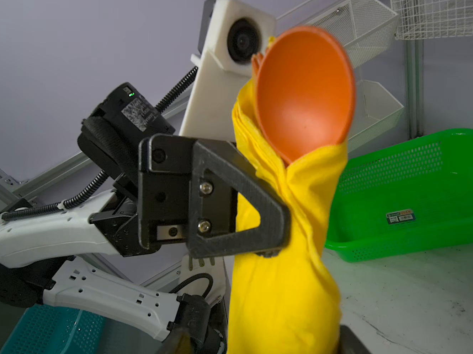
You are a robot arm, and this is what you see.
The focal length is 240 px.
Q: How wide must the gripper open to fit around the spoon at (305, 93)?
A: 0.037 meters.
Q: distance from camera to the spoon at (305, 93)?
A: 0.083 meters.
